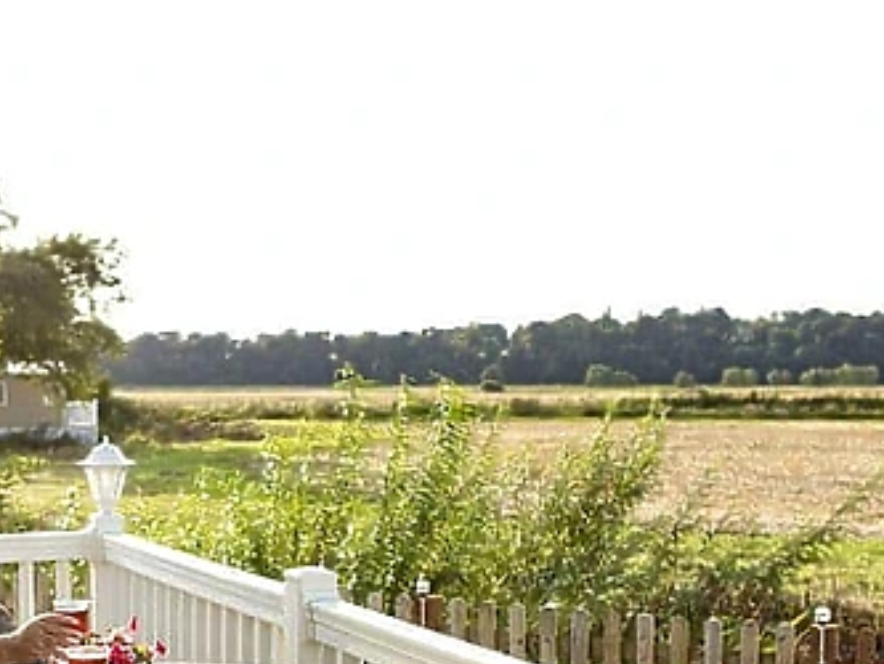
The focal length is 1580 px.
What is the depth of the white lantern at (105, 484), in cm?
553.5
